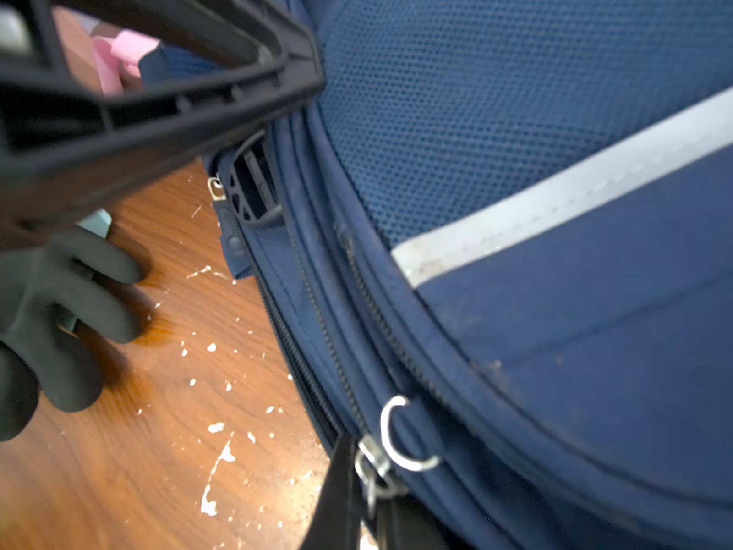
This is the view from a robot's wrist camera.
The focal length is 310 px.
[request] What's the additional depth of the surface at (200, 238) compared with the surface at (575, 53)?
A) 17.2 centimeters
B) 9.9 centimeters
C) 30.1 centimeters
D) 5.7 centimeters
[reply] A)
[request] What's the additional depth of the surface at (134, 380) compared with the surface at (641, 87)?
A) 13.5 centimeters
B) 6.8 centimeters
[reply] A)
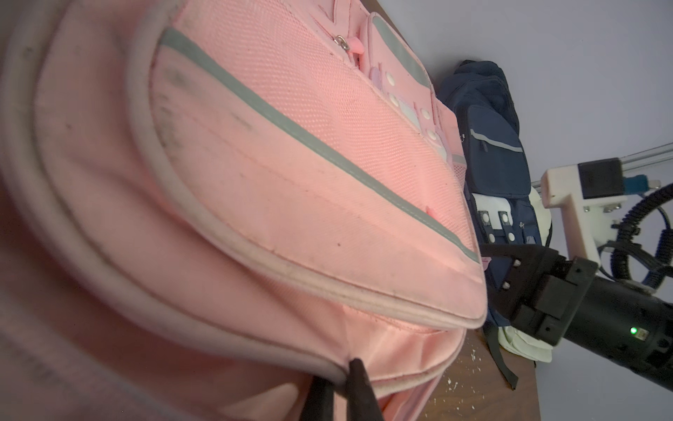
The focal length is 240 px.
[request] What's the additional depth of the surface at (596, 342) compared with the surface at (370, 209)?
A) 11.3 centimeters
B) 3.3 centimeters
C) 6.1 centimeters
[reply] C)
[request] What's the additional depth of the surface at (507, 25) compared with the surface at (518, 296)?
A) 40.7 centimeters
B) 21.4 centimeters
[reply] B)
